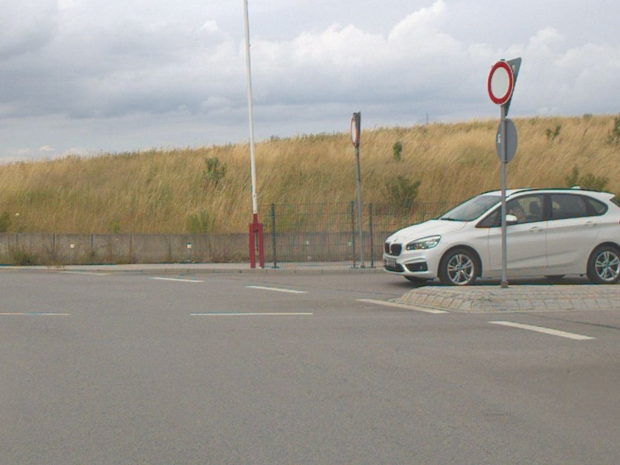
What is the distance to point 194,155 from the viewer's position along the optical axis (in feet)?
125

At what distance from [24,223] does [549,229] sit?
17.7 meters

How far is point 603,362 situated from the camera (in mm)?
9074

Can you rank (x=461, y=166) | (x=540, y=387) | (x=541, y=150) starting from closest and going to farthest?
(x=540, y=387), (x=461, y=166), (x=541, y=150)

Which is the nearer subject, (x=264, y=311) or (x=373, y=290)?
(x=264, y=311)

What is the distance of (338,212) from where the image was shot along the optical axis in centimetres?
2994

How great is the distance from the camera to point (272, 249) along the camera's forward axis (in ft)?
82.5

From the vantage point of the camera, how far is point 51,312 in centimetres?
1347

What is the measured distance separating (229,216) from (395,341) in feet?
64.0

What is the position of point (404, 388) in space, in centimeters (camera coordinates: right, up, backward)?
(74, -116, -790)

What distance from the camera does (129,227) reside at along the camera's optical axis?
2803cm

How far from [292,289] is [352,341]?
6.47 metres

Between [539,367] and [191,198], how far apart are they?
22.1m

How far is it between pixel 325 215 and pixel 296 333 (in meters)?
18.8

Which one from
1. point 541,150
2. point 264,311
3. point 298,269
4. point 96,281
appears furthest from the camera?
point 541,150

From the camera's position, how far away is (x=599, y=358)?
9.36 m

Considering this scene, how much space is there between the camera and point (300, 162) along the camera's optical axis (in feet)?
122

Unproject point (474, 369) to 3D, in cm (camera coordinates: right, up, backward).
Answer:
(139, -111, -869)

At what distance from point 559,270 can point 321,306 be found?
4.84 meters

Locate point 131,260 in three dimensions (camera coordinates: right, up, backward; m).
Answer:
(-4.53, -0.69, -24.88)

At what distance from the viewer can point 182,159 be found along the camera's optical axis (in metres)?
37.9

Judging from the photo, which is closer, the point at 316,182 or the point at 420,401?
the point at 420,401
